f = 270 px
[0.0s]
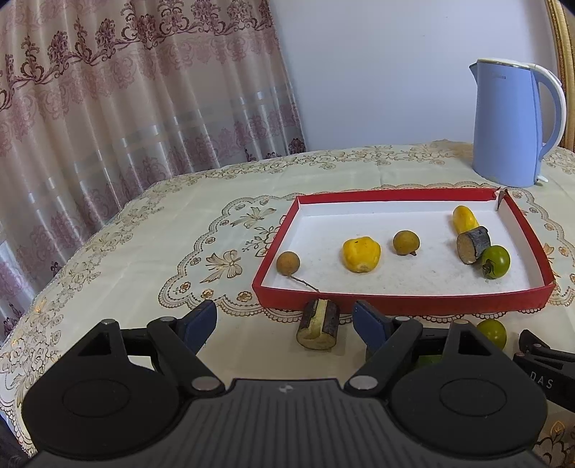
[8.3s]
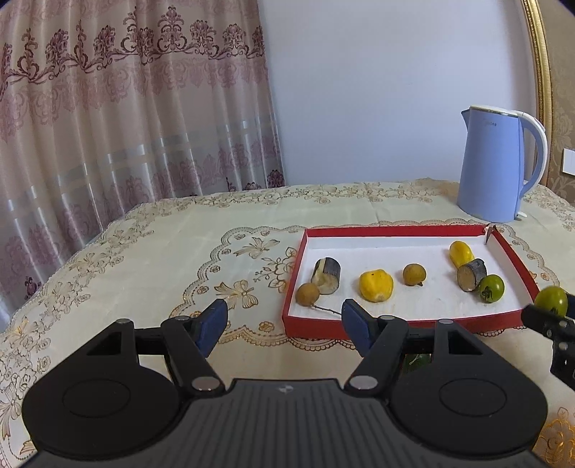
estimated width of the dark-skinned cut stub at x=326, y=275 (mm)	33
